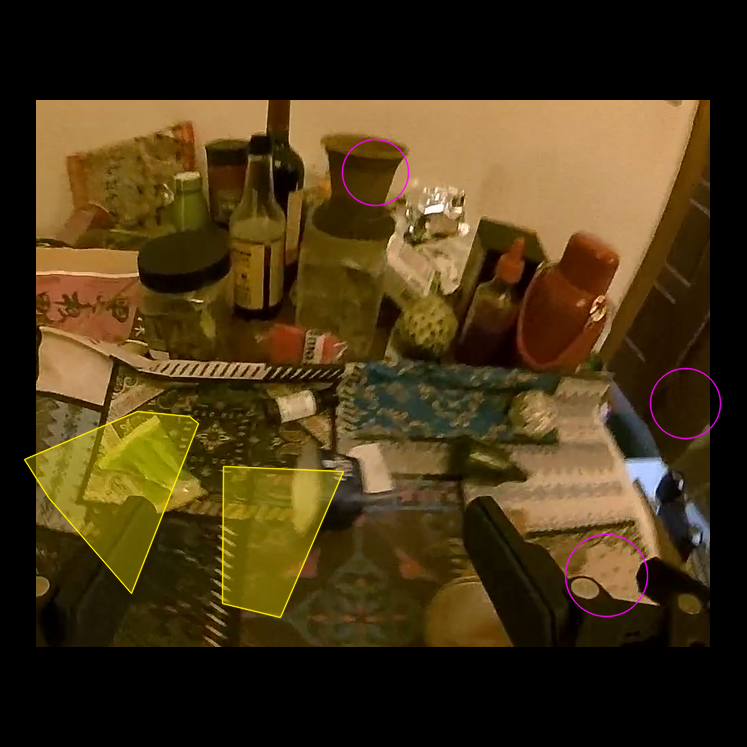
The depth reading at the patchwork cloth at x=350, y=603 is 0.285m.
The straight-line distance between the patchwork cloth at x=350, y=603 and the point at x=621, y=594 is 0.272m.
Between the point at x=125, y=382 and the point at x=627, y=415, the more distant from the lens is the point at x=627, y=415.
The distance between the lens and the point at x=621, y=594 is 0.315m.
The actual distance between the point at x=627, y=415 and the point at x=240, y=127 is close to 1.782m.
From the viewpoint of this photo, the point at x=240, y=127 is 0.526m away.
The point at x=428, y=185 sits 0.631m from the camera.
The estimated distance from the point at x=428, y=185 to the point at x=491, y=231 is 0.206m.
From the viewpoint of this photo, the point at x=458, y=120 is 0.556m away.
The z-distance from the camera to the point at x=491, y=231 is 0.483m.
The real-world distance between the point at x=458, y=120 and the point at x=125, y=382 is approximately 0.592m.
